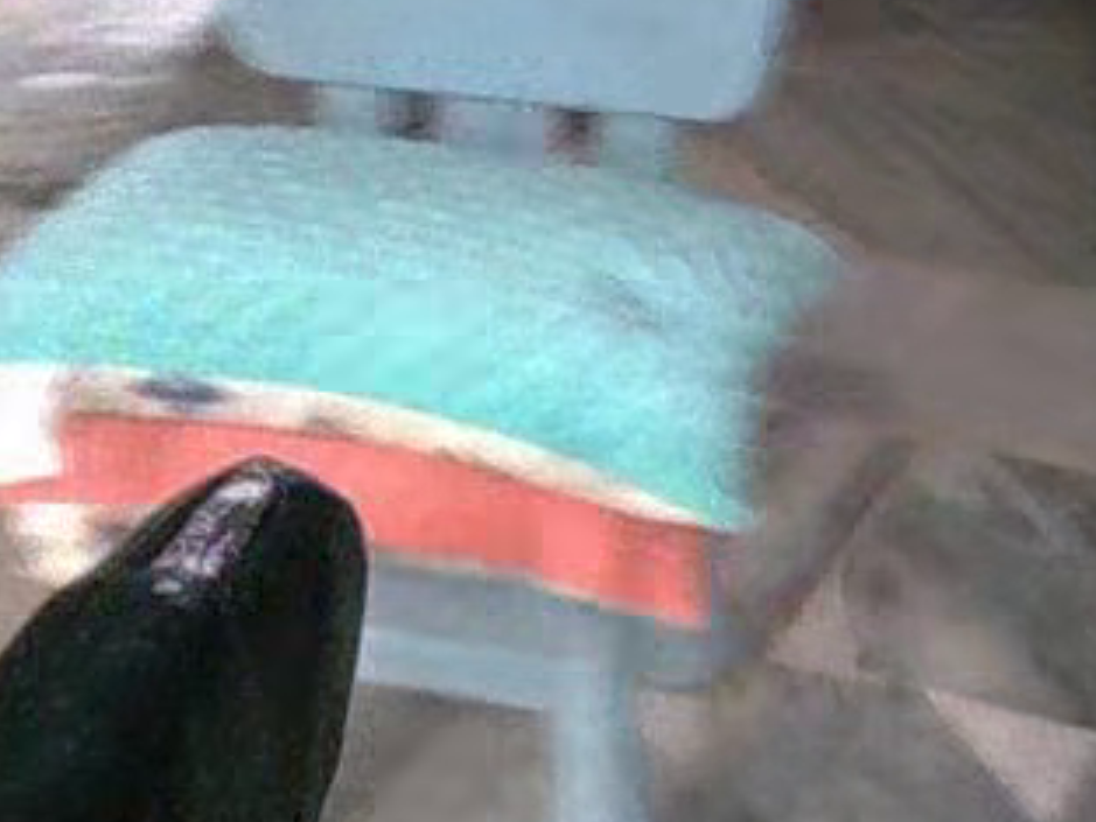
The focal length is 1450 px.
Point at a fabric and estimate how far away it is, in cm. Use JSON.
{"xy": [583, 316], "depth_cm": 72.9}
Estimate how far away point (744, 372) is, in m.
0.733
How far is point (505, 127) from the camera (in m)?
0.923
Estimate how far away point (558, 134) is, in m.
0.934
